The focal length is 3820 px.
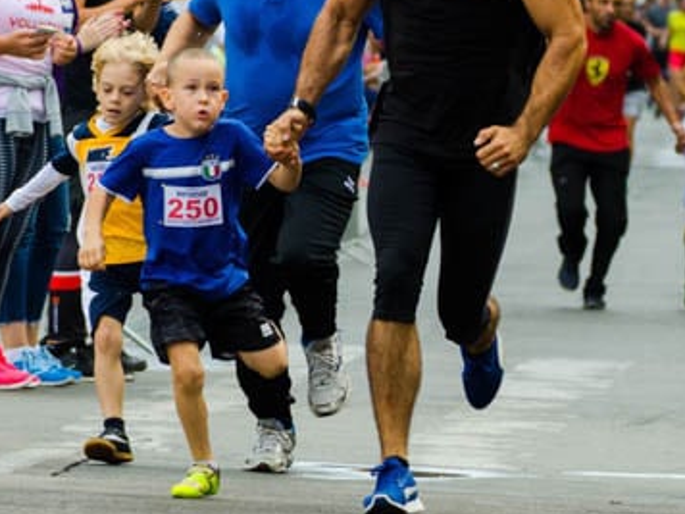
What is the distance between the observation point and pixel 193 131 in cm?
1084

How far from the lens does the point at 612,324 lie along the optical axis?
19234mm

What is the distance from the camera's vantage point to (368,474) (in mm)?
11337

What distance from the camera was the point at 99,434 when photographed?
38.4 ft

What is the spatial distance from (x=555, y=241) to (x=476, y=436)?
13702mm

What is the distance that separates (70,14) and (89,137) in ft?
3.72

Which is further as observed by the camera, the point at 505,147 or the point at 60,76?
the point at 60,76

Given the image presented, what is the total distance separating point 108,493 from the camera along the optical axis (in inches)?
409

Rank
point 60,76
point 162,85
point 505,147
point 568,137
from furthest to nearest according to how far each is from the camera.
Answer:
point 568,137 → point 60,76 → point 162,85 → point 505,147

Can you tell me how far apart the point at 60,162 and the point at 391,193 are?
9.45ft

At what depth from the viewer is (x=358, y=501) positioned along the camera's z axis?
10.5 metres

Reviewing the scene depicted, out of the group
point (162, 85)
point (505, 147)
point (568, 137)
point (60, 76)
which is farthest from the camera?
point (568, 137)

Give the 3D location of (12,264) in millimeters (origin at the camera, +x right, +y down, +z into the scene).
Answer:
(-1220, 29, 14097)

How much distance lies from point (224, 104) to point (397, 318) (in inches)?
62.1

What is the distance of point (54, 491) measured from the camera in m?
10.3

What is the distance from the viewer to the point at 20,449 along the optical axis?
457 inches

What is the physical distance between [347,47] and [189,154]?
621 millimetres

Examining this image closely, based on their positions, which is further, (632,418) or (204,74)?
(632,418)

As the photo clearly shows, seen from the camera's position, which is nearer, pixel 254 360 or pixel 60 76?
pixel 254 360

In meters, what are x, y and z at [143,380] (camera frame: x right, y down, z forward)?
(-0.77, 0.48, 14.80)

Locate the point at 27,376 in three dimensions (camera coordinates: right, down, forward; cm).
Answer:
(-116, 44, 1413)

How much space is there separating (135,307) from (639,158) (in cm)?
2509

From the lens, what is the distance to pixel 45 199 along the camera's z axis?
577 inches
